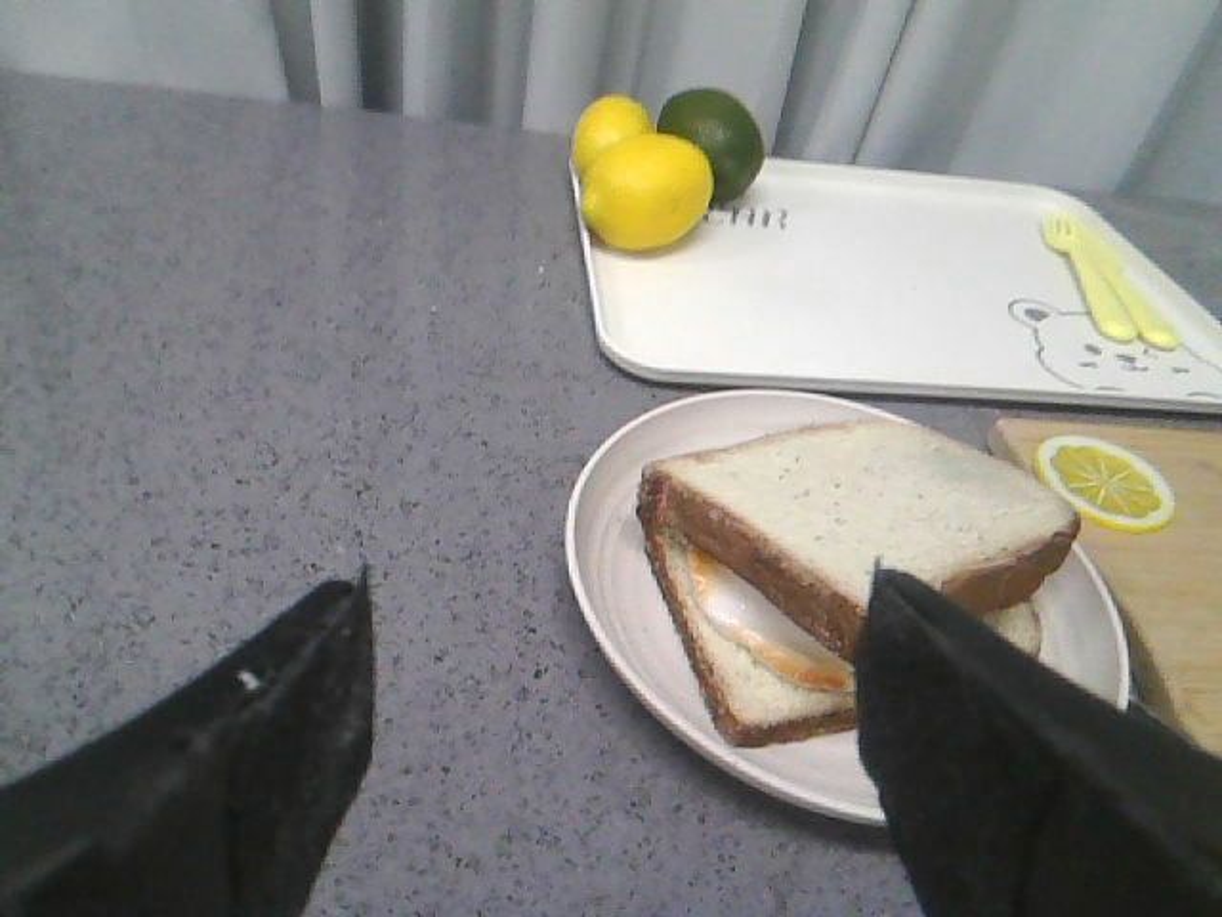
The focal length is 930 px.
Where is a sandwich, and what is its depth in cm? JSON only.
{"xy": [770, 530], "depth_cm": 30.4}
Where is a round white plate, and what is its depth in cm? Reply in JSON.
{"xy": [816, 774], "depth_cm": 29.0}
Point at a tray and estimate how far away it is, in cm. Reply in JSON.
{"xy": [850, 277], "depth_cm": 56.2}
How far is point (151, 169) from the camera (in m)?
0.545
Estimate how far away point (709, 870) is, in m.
0.270
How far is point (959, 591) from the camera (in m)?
0.291
